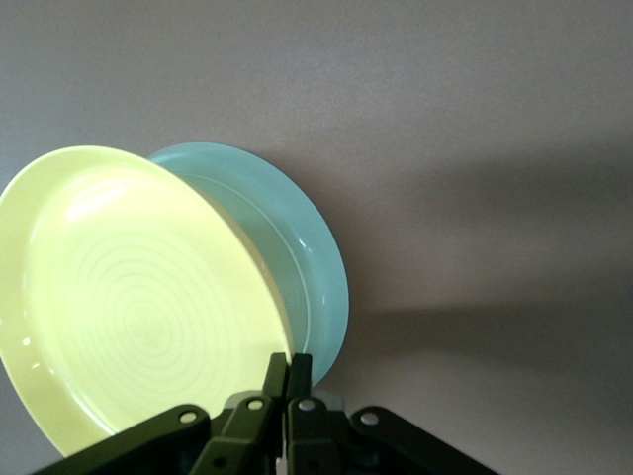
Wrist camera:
estimated depth of the green plate at pixel (297, 256): 0.215 metres
measured depth of the yellow plate at pixel (129, 307): 0.208 metres
nearer of the spot at pixel (504, 245) and the spot at pixel (215, 202): The spot at pixel (215, 202)
the spot at pixel (288, 405) camera depth: 0.119 metres
the spot at pixel (506, 126)/the spot at pixel (159, 24) farther from lens: The spot at pixel (159, 24)
